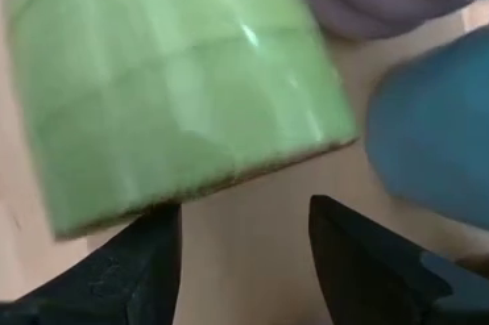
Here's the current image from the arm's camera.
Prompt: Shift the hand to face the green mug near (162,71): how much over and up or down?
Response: 0.020 metres left and 0.038 metres up, roughly.

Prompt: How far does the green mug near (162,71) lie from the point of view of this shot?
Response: The green mug near (162,71) sits about 0.086 metres away.

